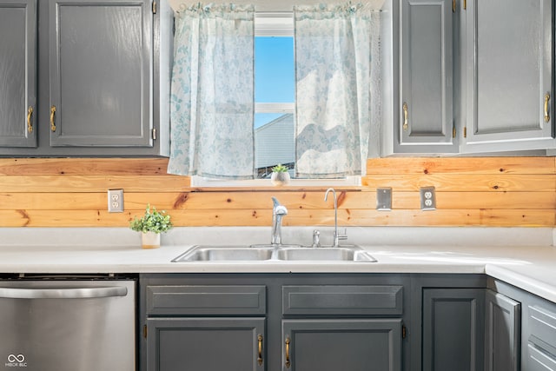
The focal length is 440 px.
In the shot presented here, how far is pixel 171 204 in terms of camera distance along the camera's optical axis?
7.86 ft

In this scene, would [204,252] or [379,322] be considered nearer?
[379,322]

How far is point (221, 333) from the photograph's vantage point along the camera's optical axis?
5.79 feet

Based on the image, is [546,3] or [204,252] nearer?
[546,3]

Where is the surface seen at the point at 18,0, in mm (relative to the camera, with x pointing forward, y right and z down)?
(2037, -1212, -865)

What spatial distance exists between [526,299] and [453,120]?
920mm

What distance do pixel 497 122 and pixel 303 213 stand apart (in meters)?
1.04

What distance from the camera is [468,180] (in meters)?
2.36

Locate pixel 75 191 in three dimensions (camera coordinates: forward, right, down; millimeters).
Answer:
(2393, -1114, 33)

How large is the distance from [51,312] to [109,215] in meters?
0.73

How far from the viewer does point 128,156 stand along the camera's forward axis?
2.08 m

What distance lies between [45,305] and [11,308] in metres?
0.14

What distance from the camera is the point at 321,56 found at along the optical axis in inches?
89.9

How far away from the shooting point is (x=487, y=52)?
1937 millimetres

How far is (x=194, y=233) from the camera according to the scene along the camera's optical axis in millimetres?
2373

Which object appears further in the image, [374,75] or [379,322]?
[374,75]

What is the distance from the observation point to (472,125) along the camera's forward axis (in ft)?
6.57

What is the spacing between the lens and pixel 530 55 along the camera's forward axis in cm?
178

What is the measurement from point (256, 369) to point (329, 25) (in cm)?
170

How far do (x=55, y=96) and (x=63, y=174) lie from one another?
522mm

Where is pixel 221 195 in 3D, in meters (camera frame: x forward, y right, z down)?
(2.39, -0.31, 0.06)
